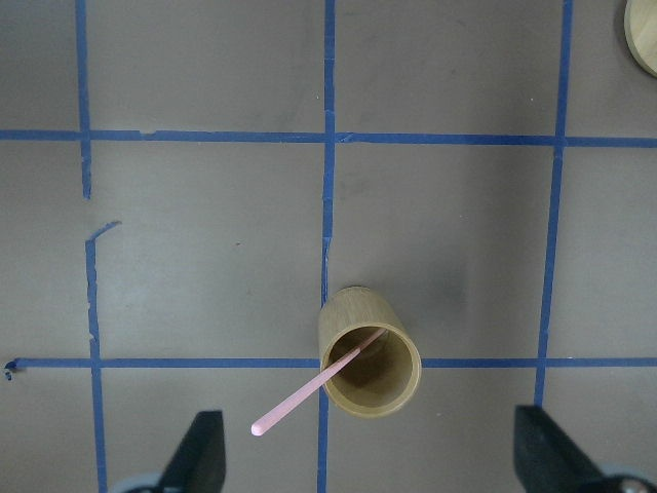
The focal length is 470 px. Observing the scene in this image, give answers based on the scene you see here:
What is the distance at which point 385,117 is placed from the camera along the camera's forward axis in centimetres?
48.2

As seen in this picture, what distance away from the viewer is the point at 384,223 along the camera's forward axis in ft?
1.631

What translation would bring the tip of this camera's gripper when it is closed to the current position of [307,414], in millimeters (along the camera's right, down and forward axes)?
(-41, 128, 363)

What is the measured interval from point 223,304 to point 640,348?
0.461 m

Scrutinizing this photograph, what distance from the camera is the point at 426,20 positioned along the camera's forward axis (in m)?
0.470

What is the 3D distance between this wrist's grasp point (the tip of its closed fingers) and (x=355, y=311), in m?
0.252

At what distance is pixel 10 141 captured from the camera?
474 mm

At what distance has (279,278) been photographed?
50.2 centimetres

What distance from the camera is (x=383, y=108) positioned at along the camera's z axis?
1.577 ft

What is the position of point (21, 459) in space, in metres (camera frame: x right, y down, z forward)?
(-0.347, 0.239, 0.520)

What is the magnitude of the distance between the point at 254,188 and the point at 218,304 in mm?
129

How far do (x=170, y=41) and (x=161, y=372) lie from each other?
0.342m

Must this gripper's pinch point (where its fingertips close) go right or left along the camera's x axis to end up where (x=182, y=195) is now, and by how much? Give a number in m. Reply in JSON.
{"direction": "left", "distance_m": 0.167}

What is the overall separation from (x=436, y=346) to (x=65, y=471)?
434 millimetres

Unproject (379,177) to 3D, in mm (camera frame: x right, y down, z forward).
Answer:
(46, -68, 490)

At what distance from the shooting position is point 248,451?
1.729 ft

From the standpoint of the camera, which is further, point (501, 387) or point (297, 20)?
point (501, 387)

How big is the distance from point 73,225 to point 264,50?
0.866 ft

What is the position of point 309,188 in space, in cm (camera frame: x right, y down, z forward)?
(-2.6, -5.7, 49.0)

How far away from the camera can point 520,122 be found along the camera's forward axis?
487 millimetres

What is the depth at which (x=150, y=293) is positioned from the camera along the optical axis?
50.0cm

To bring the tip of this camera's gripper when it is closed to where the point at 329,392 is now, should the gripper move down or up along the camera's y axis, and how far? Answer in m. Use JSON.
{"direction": "down", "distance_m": 0.061}

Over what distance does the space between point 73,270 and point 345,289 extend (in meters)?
0.284

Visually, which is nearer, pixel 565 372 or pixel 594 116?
pixel 594 116
